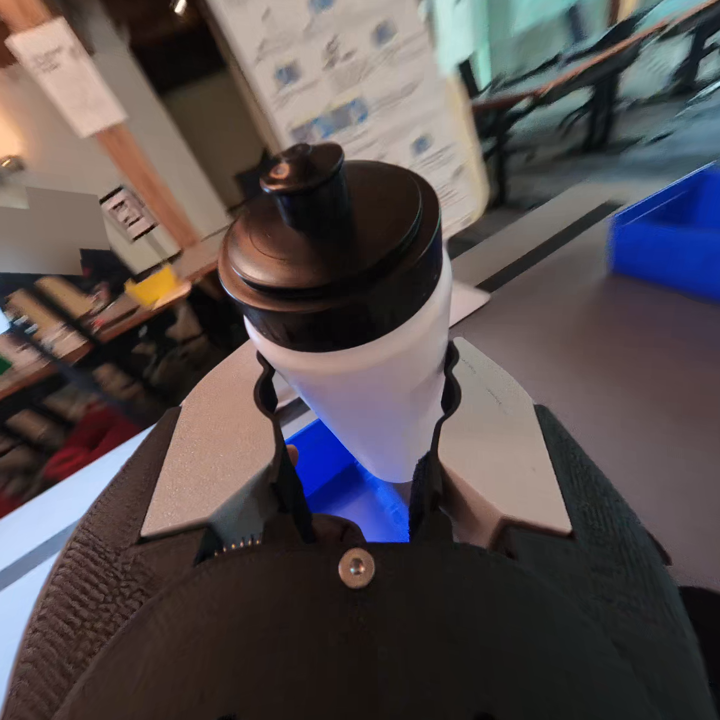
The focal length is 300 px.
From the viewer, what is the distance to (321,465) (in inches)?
16.74

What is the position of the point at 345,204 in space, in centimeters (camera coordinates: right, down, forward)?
(-0.4, -3.9, 7.6)

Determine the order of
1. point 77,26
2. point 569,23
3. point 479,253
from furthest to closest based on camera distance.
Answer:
1. point 77,26
2. point 569,23
3. point 479,253

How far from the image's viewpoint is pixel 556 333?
49.6cm

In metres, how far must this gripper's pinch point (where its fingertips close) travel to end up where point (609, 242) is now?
0.740

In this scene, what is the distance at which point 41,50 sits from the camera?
1.605m

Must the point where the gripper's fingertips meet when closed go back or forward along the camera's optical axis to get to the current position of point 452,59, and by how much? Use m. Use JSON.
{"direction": "forward", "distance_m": 4.157}

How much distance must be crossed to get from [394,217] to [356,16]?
1.849 feet

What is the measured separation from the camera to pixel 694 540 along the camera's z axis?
27.0cm

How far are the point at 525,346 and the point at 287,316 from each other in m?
0.515

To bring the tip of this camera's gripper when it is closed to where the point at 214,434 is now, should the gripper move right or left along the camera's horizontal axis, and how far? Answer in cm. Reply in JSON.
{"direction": "left", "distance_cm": 3.7}

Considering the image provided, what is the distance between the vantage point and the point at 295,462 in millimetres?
396

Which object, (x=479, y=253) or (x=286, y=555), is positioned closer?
(x=286, y=555)

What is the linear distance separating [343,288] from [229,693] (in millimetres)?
69

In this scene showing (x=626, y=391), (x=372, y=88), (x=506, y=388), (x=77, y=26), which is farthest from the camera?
(x=77, y=26)

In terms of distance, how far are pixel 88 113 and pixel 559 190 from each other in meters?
3.251

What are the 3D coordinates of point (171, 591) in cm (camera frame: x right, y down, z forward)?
(-2.9, 3.6, 4.7)

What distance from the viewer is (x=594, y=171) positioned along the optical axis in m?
2.451

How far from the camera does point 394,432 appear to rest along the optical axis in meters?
0.125

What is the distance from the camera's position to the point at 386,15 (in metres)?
0.432

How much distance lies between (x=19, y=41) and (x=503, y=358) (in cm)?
280.7

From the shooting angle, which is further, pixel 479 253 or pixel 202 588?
pixel 479 253

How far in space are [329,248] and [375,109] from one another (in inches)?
20.41

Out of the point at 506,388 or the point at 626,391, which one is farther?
the point at 626,391

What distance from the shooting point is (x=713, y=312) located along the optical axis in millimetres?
426

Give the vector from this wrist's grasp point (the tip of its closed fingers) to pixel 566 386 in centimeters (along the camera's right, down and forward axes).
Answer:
(28.9, 4.7, 27.8)

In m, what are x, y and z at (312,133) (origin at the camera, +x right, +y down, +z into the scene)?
(-0.068, -0.325, 0.433)
